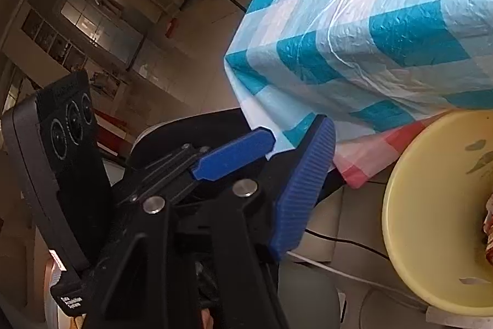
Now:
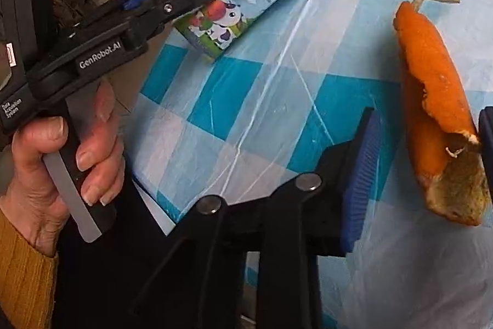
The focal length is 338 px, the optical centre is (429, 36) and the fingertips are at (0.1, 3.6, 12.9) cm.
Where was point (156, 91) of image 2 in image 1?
[264, 3]
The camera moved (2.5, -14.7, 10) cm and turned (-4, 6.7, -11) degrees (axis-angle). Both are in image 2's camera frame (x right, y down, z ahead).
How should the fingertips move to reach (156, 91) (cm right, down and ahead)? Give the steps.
In image 1: (264, 3)
Lens distortion: too large to triangulate
Depth by eye ≈ 21.9 cm
Right of the camera ≈ -23.7 cm
Down from the camera ≈ 4.8 cm
Offset = (right, down, depth) - fingertips = (-23.7, 4.8, 21.9) - (0.1, 3.6, 12.9) = (-23.8, 1.2, 9.0) cm
Between the fingers? no
